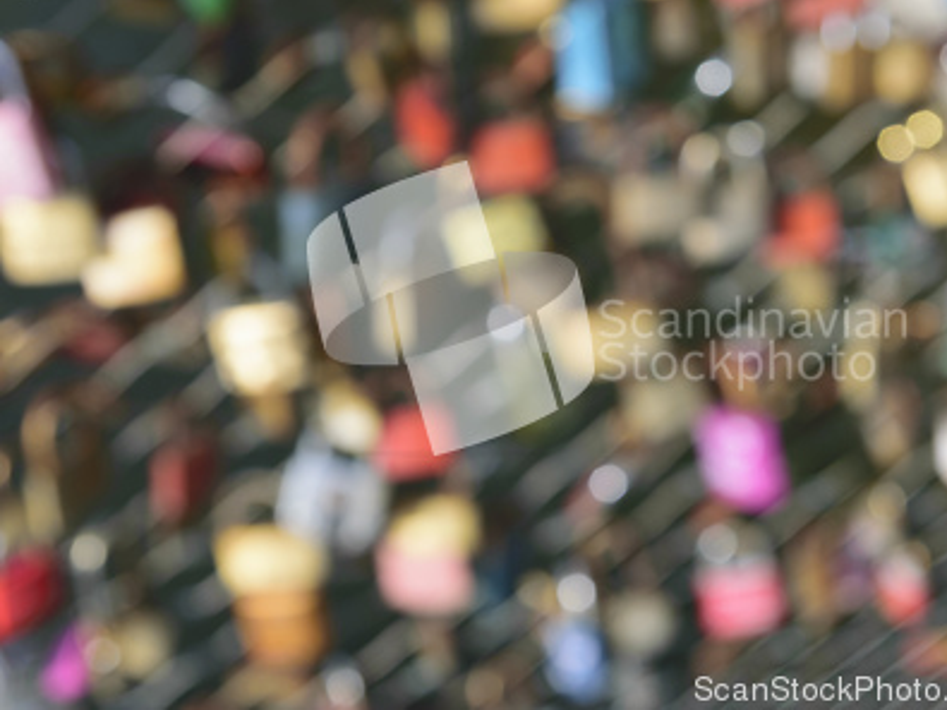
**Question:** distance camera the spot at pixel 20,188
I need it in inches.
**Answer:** 26.7 inches

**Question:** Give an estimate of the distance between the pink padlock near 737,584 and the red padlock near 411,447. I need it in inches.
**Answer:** 6.2 inches

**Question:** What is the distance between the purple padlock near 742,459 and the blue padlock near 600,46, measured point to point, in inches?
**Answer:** 7.7 inches

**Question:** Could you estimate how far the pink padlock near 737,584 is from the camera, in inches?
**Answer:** 32.7 inches

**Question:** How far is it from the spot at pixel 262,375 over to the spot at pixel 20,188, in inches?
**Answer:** 4.7 inches

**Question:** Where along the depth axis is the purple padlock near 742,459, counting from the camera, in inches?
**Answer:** 32.6 inches

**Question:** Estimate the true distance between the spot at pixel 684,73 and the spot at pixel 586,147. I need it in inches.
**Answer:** 3.0 inches

